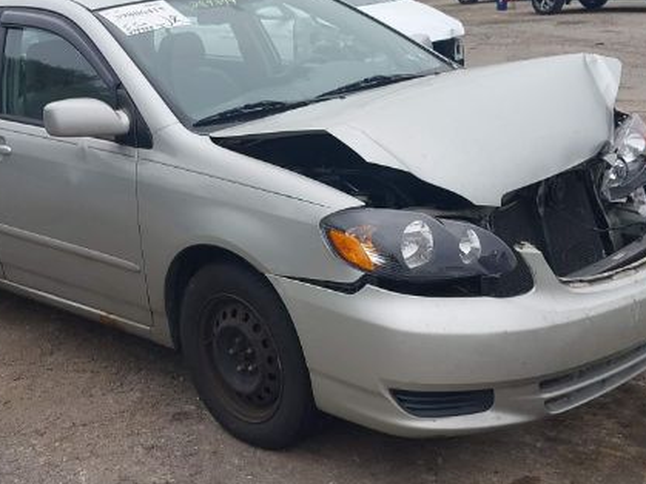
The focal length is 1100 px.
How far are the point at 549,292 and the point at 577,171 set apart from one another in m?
0.66

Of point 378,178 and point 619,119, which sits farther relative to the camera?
point 619,119

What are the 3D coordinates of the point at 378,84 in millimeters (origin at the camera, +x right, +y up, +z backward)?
(236, 672, -4630)

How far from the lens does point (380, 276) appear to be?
134 inches

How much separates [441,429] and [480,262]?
535 mm

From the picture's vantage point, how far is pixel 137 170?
4.13 metres

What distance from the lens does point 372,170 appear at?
3753mm

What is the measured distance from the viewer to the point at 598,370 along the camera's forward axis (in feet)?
11.9

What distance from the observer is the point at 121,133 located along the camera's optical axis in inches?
162

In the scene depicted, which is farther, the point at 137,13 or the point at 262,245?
the point at 137,13

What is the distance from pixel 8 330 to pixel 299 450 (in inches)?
84.8

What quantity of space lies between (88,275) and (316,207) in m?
1.41

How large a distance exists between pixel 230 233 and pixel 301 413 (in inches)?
25.9

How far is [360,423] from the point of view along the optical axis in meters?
3.59

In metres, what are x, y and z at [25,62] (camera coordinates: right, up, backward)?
(-1.31, 0.79, -4.82)

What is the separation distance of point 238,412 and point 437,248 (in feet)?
3.49

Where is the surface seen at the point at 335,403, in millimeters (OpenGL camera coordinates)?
(41, -526, -3610)

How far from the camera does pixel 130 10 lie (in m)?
4.61

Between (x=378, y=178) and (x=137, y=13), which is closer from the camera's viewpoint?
(x=378, y=178)

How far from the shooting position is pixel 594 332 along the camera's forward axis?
3503 mm

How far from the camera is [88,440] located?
4.22 metres
